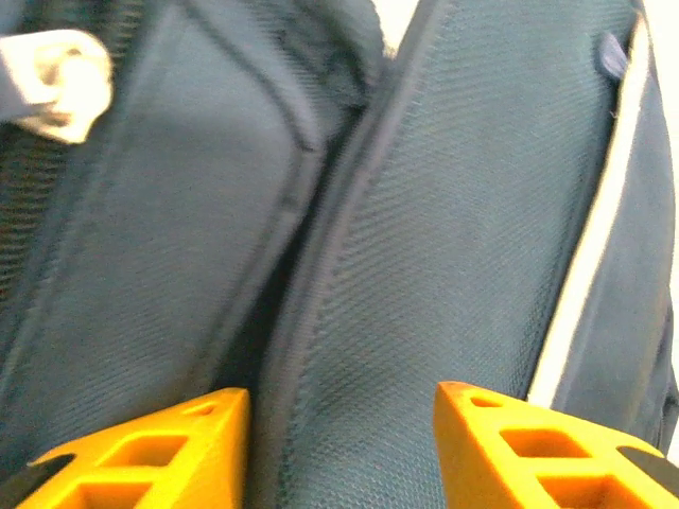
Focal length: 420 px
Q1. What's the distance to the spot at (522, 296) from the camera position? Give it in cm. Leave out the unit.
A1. 13.1

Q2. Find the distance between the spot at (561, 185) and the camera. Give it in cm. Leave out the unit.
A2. 13.5

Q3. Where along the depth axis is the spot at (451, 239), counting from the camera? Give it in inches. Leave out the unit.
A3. 4.2

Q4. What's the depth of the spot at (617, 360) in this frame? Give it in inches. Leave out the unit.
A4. 6.5

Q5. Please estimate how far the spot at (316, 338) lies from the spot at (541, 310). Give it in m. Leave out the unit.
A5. 0.092

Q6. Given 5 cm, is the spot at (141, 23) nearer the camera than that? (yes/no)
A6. no

